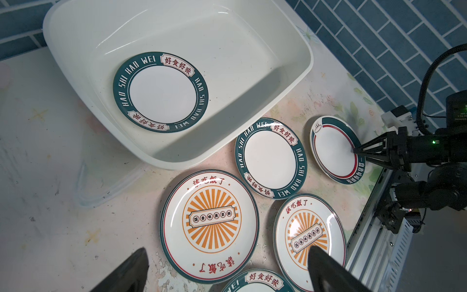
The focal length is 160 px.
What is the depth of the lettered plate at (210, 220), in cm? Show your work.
Actual size ≈ 17.9 cm
Edge pixels: (160, 222), (258, 230)
Size in pixels = √((258 - 160)² + (230 - 222)²) = 98 px
Distance from the camera = focal length · actual size / size in pixels = 160 · 17.9 / 98 = 29.2 cm
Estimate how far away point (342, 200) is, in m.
0.411
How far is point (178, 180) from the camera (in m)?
0.313
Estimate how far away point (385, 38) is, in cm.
52.0
